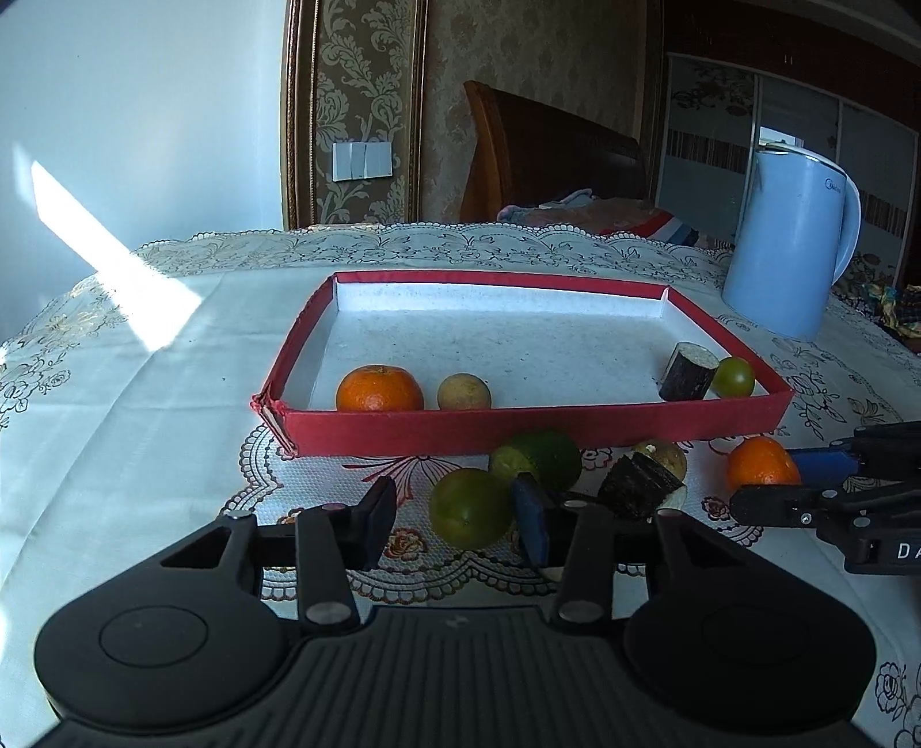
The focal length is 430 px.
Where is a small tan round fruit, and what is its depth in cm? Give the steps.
Location: (461, 390)
Endpoints: (437, 391), (489, 391)
Apparent span = 489 - 437 = 52 px
True span ≈ 2.7 cm
Distance = focal length · true span / apparent span = 430 · 2.7 / 52 = 22.3 cm
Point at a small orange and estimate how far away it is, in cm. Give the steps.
Location: (369, 388)
Endpoints: (338, 388), (419, 388)
Apparent span = 419 - 338 = 81 px
True span ≈ 4.0 cm
Distance = focal length · true span / apparent span = 430 · 4.0 / 81 = 21.2 cm
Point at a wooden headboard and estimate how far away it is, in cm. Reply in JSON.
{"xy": [535, 154], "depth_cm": 132.4}
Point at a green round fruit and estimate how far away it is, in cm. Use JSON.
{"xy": [468, 504], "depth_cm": 14.4}
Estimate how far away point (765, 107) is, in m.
2.236
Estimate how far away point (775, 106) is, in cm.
218.1
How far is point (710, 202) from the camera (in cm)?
295.1
